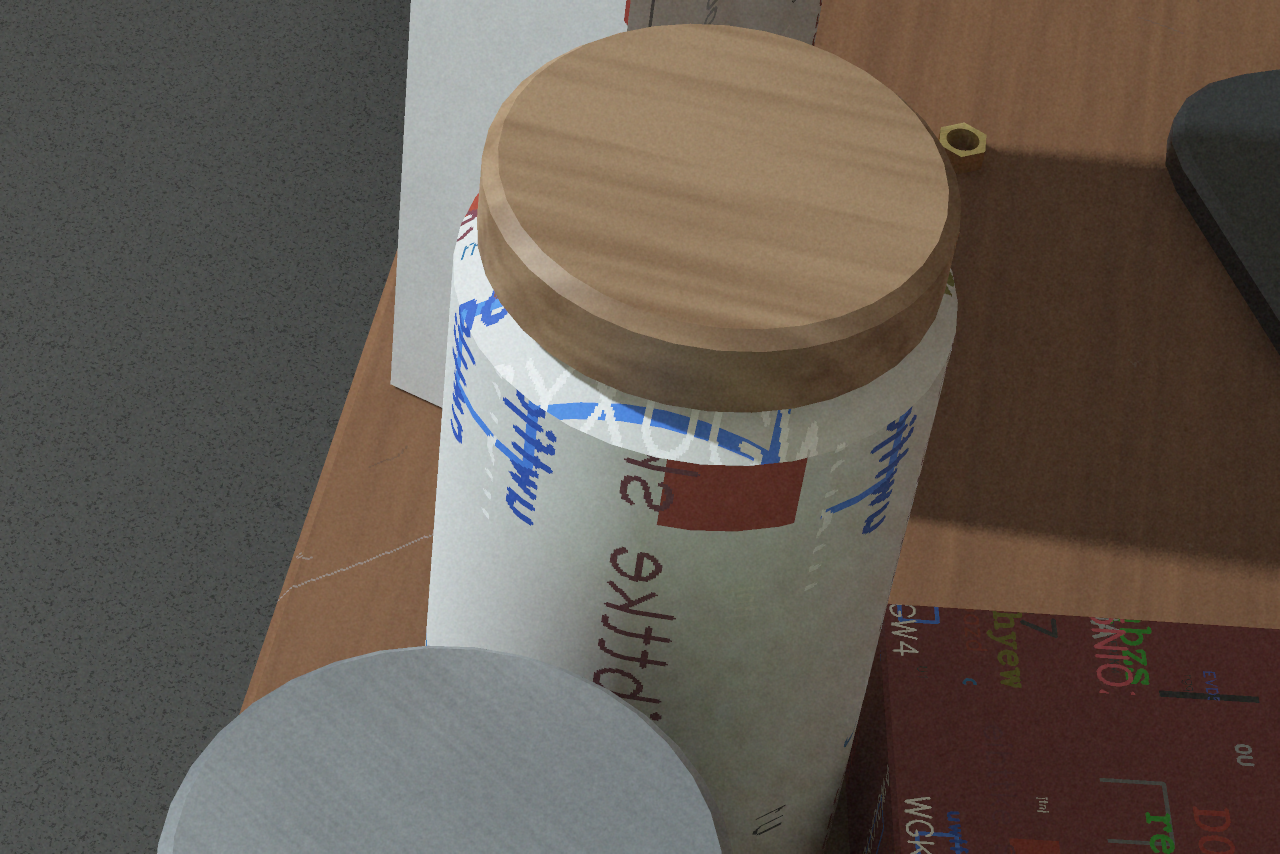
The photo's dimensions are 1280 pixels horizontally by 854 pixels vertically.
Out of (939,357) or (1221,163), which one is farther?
(1221,163)

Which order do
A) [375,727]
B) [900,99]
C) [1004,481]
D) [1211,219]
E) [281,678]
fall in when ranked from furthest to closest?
[1211,219]
[1004,481]
[281,678]
[900,99]
[375,727]

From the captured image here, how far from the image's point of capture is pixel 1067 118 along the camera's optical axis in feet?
2.03

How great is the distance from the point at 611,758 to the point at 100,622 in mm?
942

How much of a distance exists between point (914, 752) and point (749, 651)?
0.06 m

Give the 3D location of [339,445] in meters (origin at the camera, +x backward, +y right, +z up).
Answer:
(-0.534, -0.055, -0.003)

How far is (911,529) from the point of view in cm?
53.4

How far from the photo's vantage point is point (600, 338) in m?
0.36

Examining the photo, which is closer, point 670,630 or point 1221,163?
point 670,630

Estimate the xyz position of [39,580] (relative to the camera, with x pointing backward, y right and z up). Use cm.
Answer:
(-129.4, -26.8, -6.8)

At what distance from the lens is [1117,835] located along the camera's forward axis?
1.453 feet

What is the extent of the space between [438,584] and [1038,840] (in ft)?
0.33

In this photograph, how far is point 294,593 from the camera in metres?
0.51

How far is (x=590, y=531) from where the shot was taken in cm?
38.6

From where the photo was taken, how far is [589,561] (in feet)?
1.28

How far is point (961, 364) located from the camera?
56.5 cm

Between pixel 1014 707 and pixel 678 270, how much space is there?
0.12m
